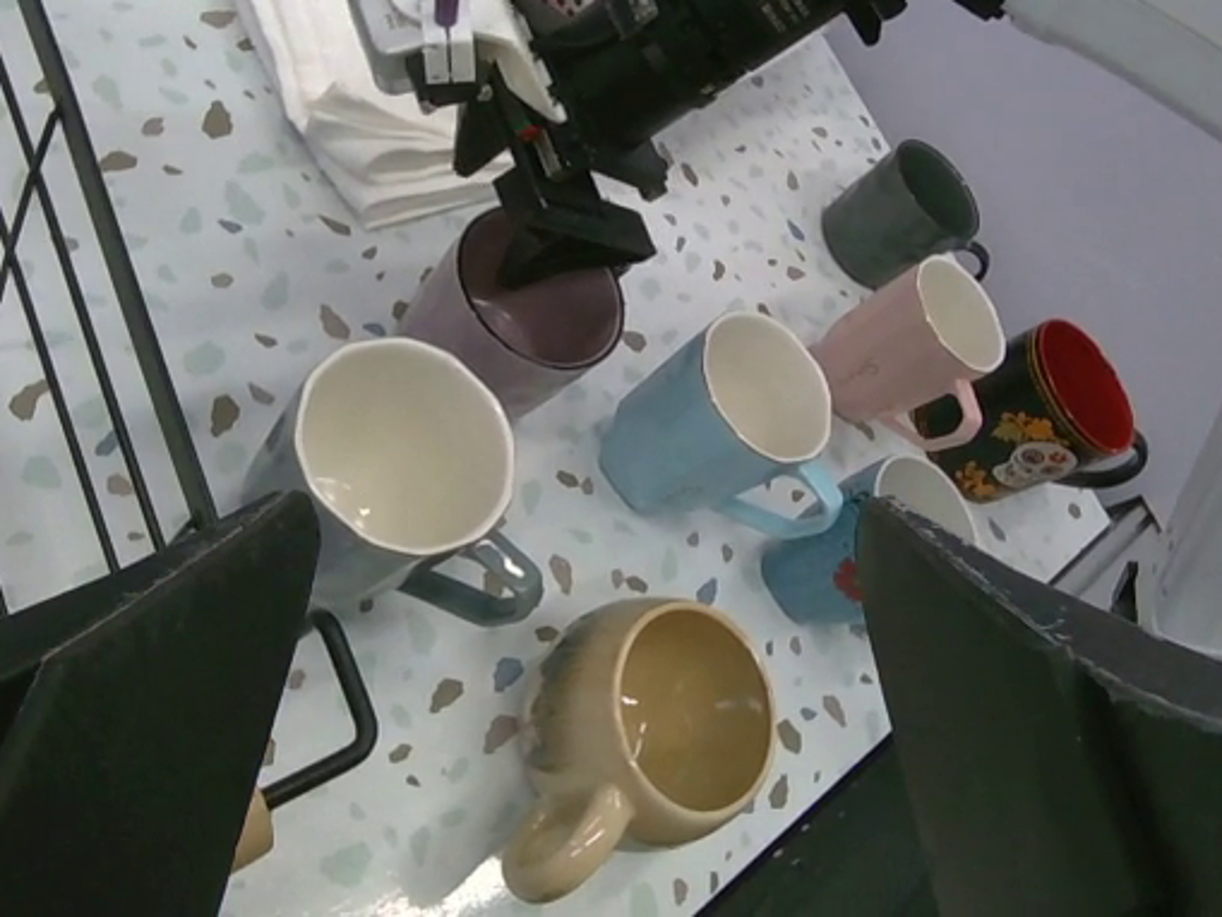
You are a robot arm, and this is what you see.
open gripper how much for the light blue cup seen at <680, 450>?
~10.7 cm
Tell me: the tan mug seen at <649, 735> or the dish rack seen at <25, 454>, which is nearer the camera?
the dish rack
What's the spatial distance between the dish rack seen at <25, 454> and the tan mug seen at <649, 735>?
~29.2 cm
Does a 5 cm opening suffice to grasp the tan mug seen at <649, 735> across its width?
no
